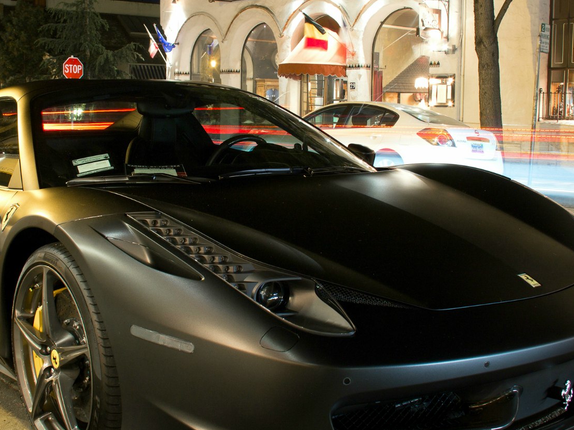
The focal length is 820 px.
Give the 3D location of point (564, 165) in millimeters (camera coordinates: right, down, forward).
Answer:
(5624, -1009, 16917)

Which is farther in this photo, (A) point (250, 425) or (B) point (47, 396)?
(B) point (47, 396)

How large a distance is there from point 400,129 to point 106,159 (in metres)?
9.59

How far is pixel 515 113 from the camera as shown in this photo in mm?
18880

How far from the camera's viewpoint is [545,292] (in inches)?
99.0

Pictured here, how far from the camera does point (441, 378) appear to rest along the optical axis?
6.93 ft

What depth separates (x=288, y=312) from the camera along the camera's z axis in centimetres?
220

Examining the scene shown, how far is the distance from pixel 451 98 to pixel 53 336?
18379 mm

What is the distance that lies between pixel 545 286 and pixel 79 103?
2019 millimetres

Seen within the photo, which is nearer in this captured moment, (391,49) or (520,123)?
(520,123)

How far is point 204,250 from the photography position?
240 centimetres

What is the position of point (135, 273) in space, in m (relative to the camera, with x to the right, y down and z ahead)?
(-0.44, 0.17, 2.37)

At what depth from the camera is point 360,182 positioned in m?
3.28

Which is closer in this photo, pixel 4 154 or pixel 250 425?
pixel 250 425

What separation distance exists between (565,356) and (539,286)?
0.92 ft

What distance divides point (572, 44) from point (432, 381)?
1795 cm

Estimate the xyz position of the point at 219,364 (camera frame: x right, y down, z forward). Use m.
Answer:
(-0.18, 0.39, 2.16)

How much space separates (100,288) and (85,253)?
0.14 metres

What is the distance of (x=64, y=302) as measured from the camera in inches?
109

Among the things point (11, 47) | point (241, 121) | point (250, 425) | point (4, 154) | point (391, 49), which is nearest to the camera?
point (250, 425)

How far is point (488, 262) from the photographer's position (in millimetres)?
2621

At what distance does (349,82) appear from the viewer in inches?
894

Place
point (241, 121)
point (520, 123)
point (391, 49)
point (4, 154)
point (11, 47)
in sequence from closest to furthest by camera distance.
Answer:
1. point (4, 154)
2. point (241, 121)
3. point (520, 123)
4. point (391, 49)
5. point (11, 47)
